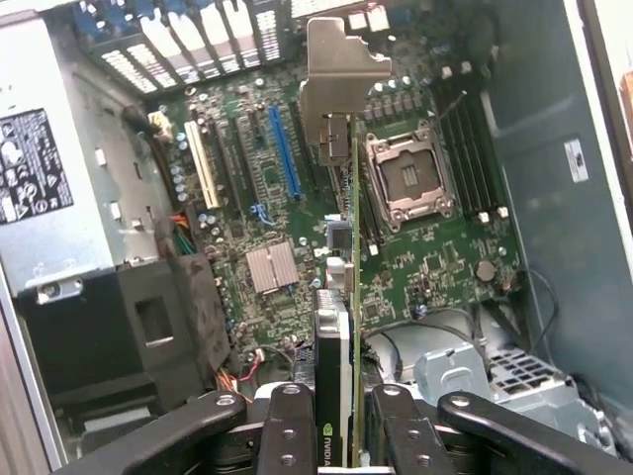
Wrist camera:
point <230, 435> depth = 94 millimeters
point <66, 170> depth value = 245 millimeters
measured depth of point <536, 311> = 395 millimeters
point <224, 315> distance from point <230, 435> = 282 millimeters
depth to point <501, 384> = 350 millimeters
